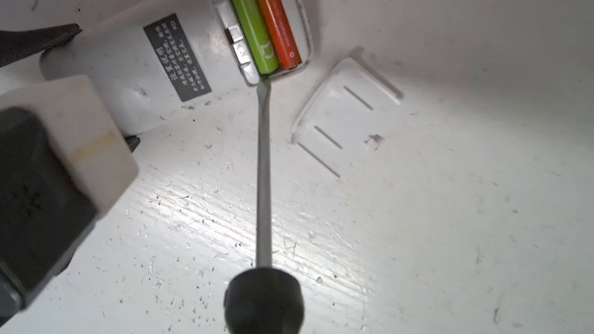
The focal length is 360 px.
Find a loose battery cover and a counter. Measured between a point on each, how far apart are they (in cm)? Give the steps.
Loose battery cover: at (346, 111), depth ≈ 17.6 cm
Counter: at (561, 229), depth ≈ 16.7 cm
Gap across the image ≈ 11.1 cm
Depth gap = 17.6 - 16.7 = 0.9 cm
Distance = √(gap across the image² + depth gap²) = √(11.1² + 0.9²) = 11.1 cm
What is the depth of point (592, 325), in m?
0.17
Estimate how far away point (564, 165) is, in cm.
16.1
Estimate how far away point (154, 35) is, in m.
0.16
